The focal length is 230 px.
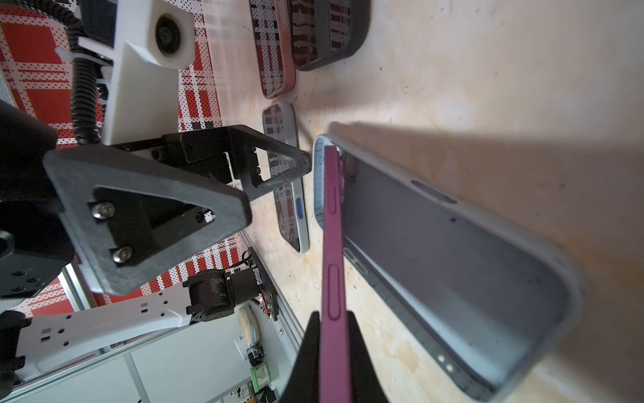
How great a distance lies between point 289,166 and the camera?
20.7 centimetres

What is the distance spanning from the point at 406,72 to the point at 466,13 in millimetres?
27

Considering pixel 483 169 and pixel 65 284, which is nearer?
pixel 483 169

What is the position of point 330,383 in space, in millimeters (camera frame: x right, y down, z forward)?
(1, 46, 59)

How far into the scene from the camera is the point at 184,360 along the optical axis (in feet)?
2.71

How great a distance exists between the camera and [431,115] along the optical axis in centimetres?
9.3

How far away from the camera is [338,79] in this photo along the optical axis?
142mm

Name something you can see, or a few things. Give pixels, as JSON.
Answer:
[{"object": "case", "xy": [453, 265]}]

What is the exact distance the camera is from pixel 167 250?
10.6 cm

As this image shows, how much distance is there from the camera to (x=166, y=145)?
0.519ft

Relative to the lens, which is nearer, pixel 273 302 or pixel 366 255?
pixel 366 255

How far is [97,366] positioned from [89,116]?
96.8cm

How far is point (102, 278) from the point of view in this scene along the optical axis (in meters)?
0.11

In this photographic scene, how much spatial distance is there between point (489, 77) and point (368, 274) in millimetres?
117

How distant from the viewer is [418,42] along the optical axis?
91mm

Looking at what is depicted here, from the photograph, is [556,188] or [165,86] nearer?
[556,188]

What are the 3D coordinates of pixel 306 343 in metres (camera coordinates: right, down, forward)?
(-0.006, 0.044, 0.073)
